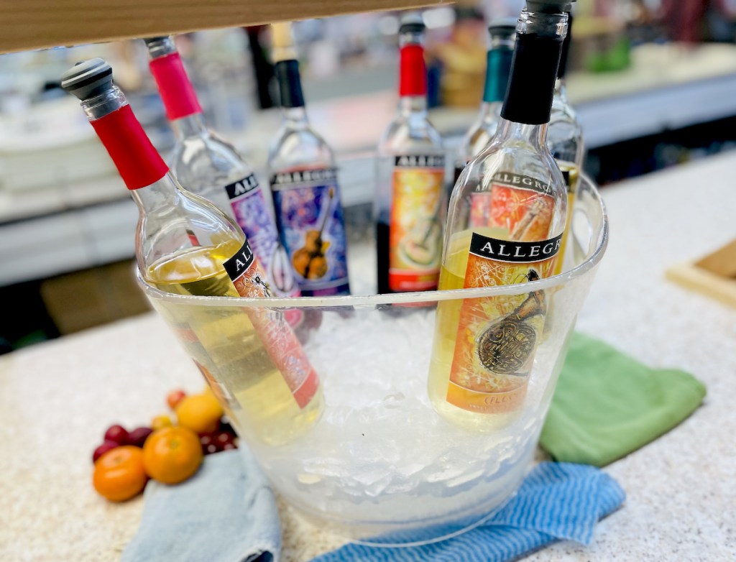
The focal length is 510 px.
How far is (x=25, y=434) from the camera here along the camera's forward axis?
66 cm

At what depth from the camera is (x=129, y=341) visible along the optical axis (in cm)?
83

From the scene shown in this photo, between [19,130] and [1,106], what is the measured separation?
0.64 feet

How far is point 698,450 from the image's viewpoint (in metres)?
0.51

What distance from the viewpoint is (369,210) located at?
0.69 meters

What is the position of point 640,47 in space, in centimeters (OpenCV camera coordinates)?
(150, -129, 282)

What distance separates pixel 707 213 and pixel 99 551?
3.70 feet

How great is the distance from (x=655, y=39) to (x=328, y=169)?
3.05 m

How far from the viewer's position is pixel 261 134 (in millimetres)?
2082

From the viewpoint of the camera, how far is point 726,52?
8.91 feet

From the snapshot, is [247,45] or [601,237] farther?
[247,45]

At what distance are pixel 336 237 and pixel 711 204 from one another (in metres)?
0.88

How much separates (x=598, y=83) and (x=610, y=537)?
2.49 metres

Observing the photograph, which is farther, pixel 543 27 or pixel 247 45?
pixel 247 45

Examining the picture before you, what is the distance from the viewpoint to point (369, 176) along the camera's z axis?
0.64 m

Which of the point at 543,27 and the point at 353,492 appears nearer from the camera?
the point at 543,27

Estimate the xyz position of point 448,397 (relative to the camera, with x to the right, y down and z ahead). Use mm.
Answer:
(61, 89, 391)

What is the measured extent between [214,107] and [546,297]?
195 cm

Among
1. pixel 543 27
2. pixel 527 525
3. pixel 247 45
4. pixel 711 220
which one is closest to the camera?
pixel 543 27

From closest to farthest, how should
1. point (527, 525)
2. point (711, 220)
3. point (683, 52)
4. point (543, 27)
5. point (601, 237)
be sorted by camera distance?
point (543, 27)
point (601, 237)
point (527, 525)
point (711, 220)
point (683, 52)

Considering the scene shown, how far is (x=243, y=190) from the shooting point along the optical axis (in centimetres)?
48

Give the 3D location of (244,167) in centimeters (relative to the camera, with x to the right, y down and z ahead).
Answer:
(-12, -11, 52)

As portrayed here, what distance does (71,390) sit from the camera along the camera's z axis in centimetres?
73
